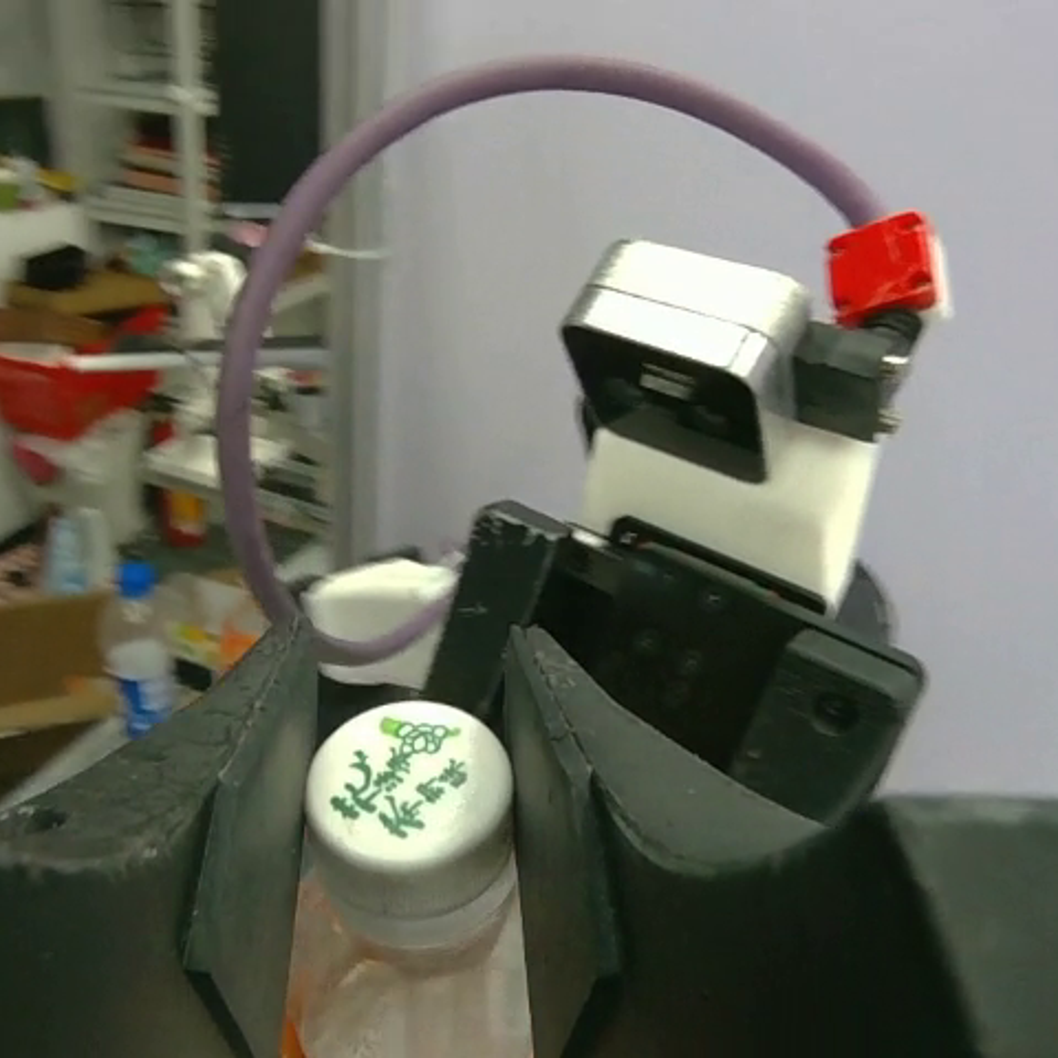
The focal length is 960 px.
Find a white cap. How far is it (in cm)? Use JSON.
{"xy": [406, 776], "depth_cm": 13.0}
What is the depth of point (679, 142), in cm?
55.6
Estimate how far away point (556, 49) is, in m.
0.56
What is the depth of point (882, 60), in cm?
49.1
